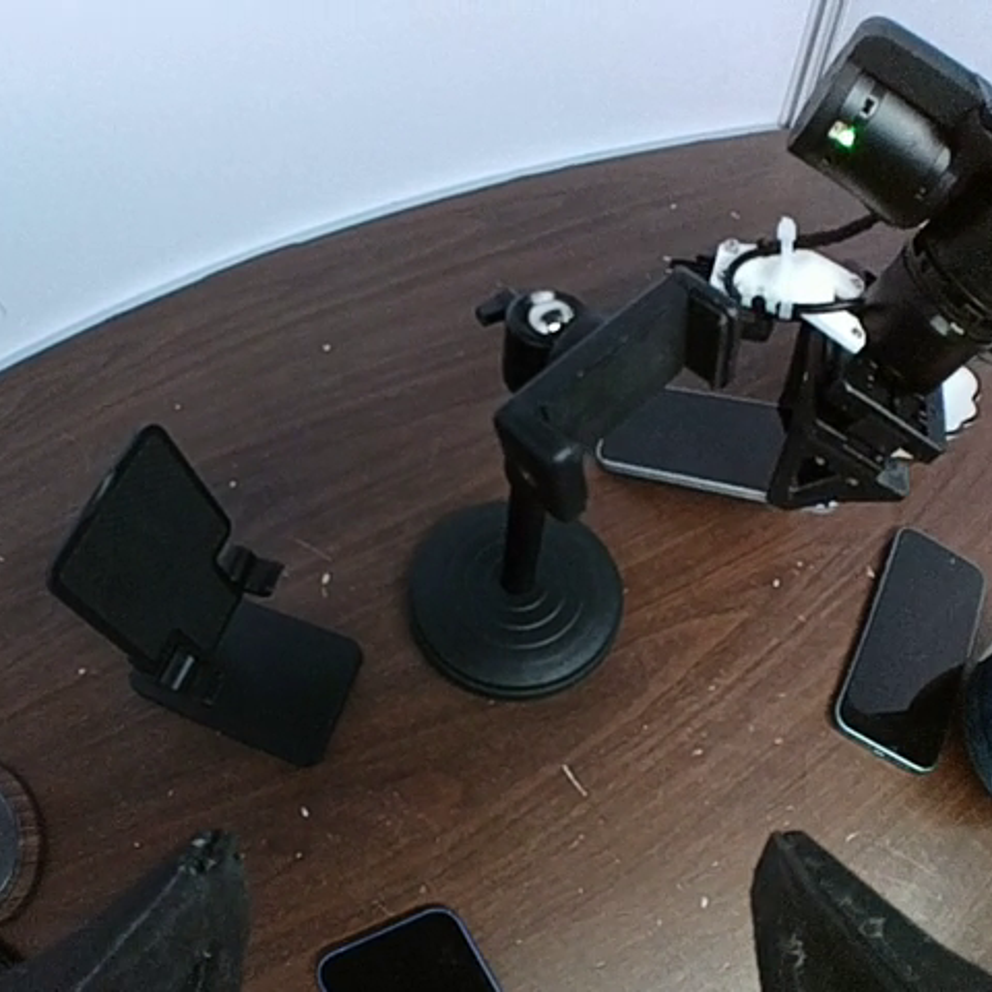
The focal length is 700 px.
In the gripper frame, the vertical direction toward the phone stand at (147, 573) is down.
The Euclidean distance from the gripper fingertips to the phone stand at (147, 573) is 7.2 inches.
